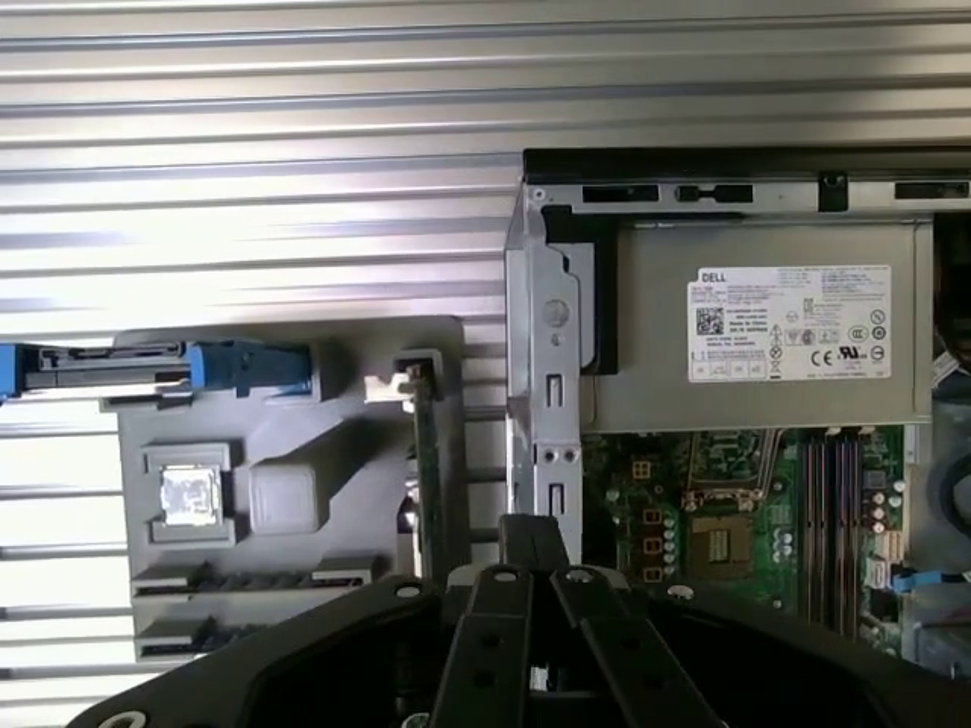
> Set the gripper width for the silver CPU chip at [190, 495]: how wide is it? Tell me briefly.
Looks like 36 millimetres.
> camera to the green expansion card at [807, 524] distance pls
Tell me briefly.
Its depth is about 369 millimetres.
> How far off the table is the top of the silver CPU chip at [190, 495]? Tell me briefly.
Its top is 21 millimetres up.
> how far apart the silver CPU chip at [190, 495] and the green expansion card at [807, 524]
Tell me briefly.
I get 379 millimetres.
